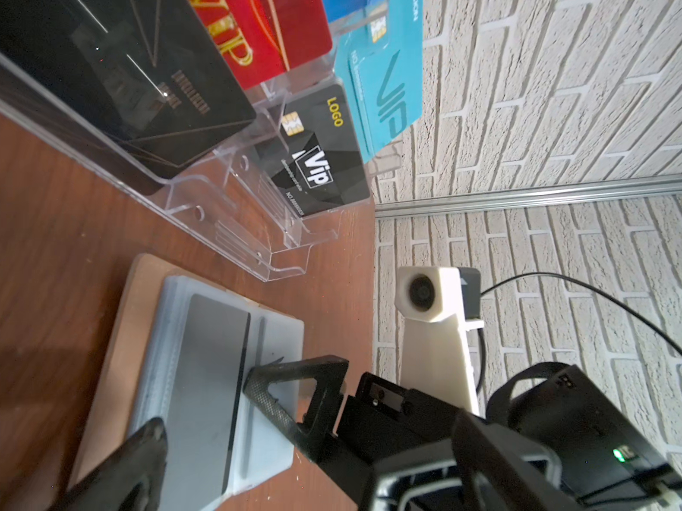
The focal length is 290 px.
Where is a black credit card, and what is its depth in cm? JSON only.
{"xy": [317, 172], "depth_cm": 16.9}
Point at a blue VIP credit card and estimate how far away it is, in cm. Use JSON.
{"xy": [377, 51], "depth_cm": 15.0}
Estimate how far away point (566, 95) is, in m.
0.52
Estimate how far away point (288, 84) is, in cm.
12.3
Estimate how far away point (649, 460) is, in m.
0.15
